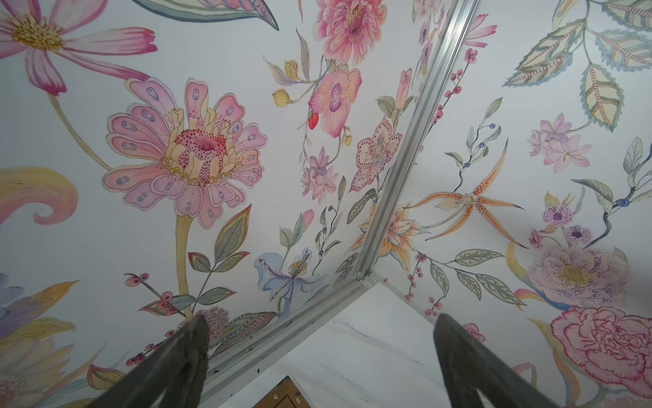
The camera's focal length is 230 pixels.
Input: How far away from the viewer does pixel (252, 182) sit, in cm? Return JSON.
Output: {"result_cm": 29.7}
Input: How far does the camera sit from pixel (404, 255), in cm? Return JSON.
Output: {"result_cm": 60.3}
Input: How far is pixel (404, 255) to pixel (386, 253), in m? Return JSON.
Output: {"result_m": 0.050}
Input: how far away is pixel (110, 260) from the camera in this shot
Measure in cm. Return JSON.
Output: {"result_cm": 22.0}
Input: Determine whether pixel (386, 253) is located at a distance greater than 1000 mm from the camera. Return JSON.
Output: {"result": false}
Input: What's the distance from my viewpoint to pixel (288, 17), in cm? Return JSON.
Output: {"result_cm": 24.2}
